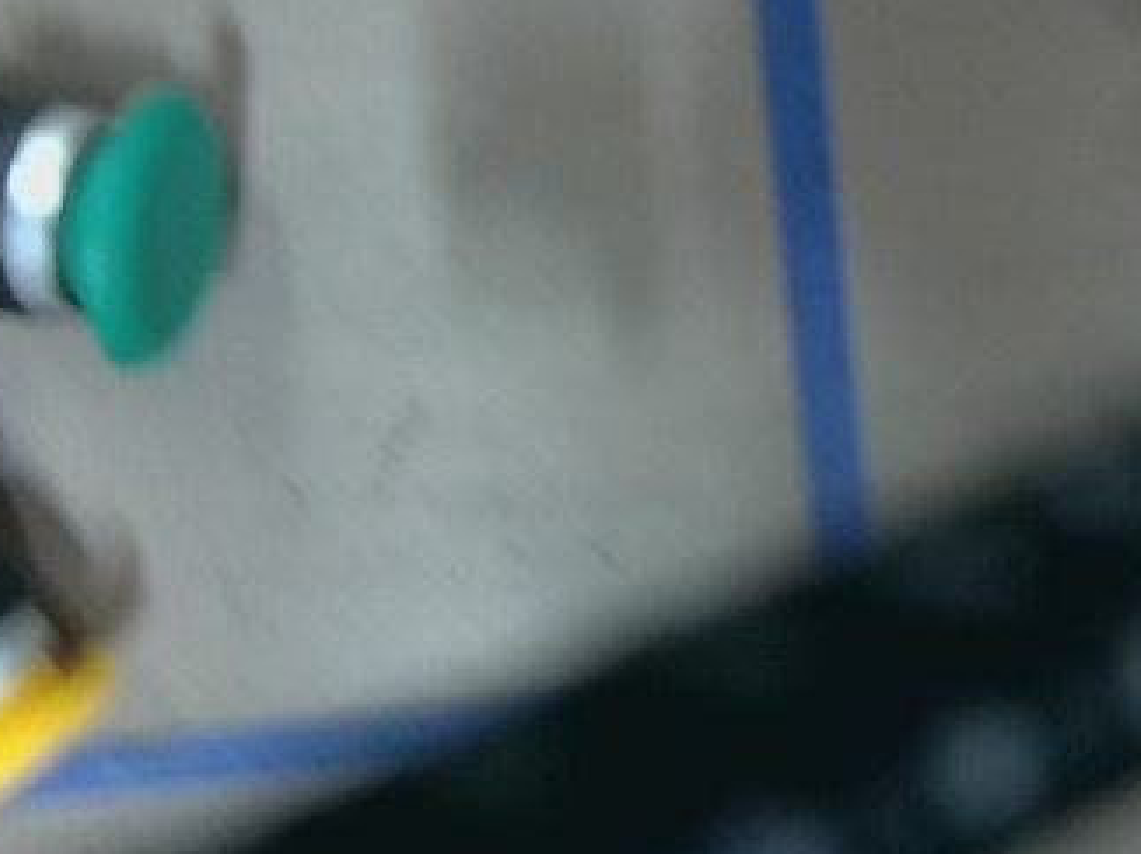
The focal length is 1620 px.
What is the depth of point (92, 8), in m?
0.245
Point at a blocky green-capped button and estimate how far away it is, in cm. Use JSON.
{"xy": [145, 211], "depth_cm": 21.7}
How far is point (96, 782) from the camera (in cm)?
27.4
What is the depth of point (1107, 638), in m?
0.280
